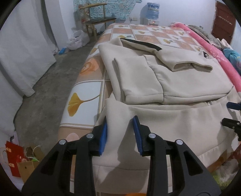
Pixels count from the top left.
From where the picture was taken, the patterned bed near (84,96) is about 16.4 cm away.
When pixel (127,134) and pixel (129,91) are compared by distance to the camera, the closer is pixel (127,134).
Measured point to point, pixel (129,91) and the patterned bed near (84,96) are 8.6 cm apart.
Along the camera's viewing axis, pixel (63,61) is 107.7 cm out.
Pixel (141,113) appears at a camera distance of 12.4 cm.
In this image, the depth of pixel (117,62) is roughly 17.0 cm.
Pixel (116,110) and pixel (117,62) are 9.7 cm apart.
The estimated depth of pixel (125,114) from the camera is 12.2 cm.
